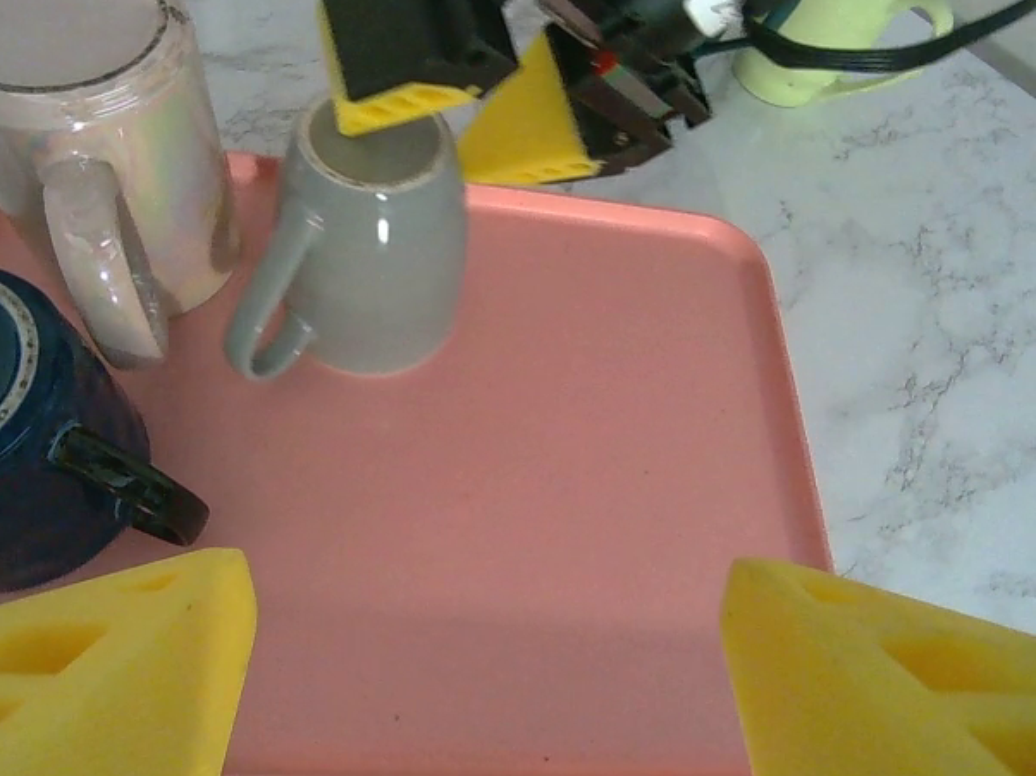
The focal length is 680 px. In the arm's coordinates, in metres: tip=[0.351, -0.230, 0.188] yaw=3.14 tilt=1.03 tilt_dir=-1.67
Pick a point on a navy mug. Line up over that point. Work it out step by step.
Navy mug: pixel (4, 417)
Where the gripper would land: (412, 687)
Gap right in the image ≈ -0.121 m
Gap up in the image ≈ 0.058 m
Image right, in the arm's axes = (cos(yaw), sin(yaw)) = (cos(3.14), sin(3.14)) = (-1.000, 0.002)
Image up, in the arm's axes = (-sin(yaw), cos(yaw)) = (-0.002, -1.000)
Move = gap right × image right + gap up × image up = -0.121 × (-1.000, 0.002) + 0.058 × (-0.002, -1.000) = (0.121, -0.058) m
Target = tip + move = (0.351, -0.230) + (0.121, -0.058) = (0.472, -0.288) m
Length of the move = √(0.121² + (-0.058)²) = 0.134 m
Lined up to begin with (within 0.02 m)? 0.134 ≥ 0.02, so no
